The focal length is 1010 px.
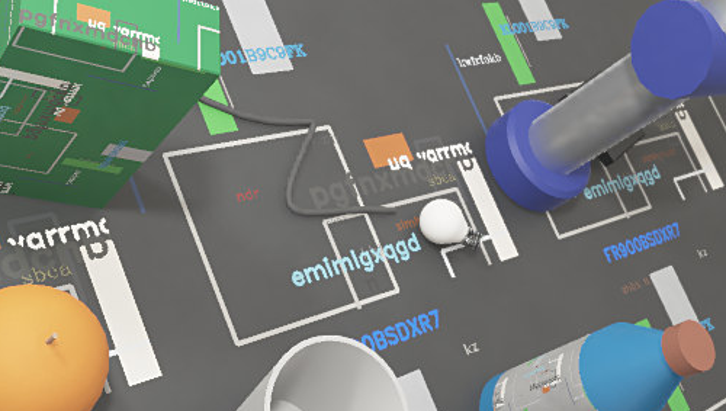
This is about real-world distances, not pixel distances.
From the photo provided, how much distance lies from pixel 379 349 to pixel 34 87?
0.28 meters

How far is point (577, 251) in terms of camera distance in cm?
78.9

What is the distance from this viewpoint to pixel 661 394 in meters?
0.58

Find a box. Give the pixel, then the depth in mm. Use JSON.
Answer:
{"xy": [74, 84], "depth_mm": 470}

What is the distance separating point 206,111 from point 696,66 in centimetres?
31.2

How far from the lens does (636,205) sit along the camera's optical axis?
85.2 cm

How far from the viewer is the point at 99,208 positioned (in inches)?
23.22

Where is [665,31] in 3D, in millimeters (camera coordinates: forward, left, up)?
(634, -195, 112)

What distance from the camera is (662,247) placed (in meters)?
0.85

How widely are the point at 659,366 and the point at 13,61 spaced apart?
1.227ft

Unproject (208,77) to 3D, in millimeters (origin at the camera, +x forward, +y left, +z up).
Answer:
(471, 70, 59)

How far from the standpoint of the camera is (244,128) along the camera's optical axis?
2.186 feet

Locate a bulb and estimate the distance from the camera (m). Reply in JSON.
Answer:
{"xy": [447, 225], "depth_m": 0.689}

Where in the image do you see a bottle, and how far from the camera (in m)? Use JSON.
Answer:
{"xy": [591, 387], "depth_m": 0.591}

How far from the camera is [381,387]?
0.56m

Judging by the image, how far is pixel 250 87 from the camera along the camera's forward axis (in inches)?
26.85
